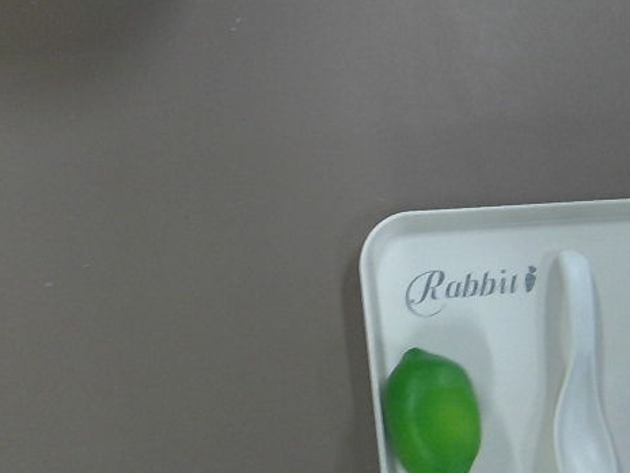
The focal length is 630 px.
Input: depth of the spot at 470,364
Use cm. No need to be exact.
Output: The camera is 38cm from the spot at 470,364.
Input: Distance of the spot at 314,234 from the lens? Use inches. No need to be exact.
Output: The camera is 15in from the spot at 314,234.
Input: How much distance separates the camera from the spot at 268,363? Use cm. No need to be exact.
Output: I'd say 36cm.
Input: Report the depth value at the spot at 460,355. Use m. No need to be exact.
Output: Its depth is about 0.38m.
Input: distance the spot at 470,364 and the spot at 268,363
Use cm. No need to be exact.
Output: Just about 12cm.
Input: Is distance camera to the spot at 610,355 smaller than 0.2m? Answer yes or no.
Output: No
